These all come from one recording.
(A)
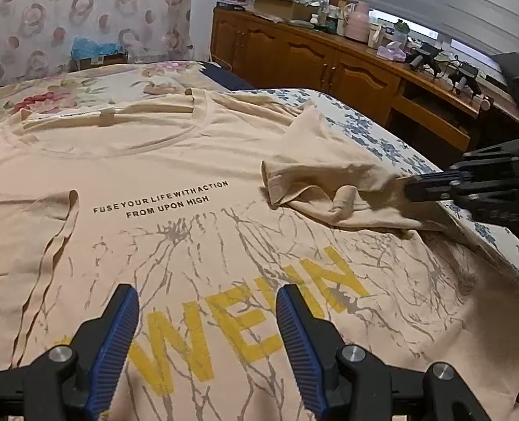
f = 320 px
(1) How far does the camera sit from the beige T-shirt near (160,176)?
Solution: 249 millimetres
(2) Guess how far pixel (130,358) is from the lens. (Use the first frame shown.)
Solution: 133 millimetres
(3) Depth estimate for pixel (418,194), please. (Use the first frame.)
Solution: 247 millimetres
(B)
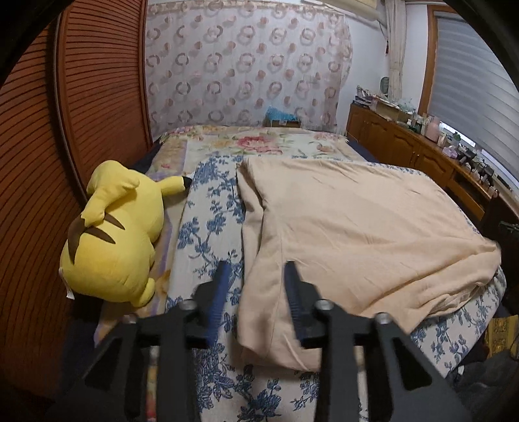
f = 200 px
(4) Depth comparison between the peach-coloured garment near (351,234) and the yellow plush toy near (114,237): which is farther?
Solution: the yellow plush toy
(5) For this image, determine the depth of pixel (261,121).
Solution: 2002 millimetres
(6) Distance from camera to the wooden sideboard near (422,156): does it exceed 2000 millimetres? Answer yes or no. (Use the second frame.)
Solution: no
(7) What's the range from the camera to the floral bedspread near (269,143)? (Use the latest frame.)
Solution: 1212 millimetres
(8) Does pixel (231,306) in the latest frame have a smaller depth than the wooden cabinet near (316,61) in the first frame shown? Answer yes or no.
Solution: yes
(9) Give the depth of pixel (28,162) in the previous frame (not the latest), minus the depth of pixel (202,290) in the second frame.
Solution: 140 millimetres
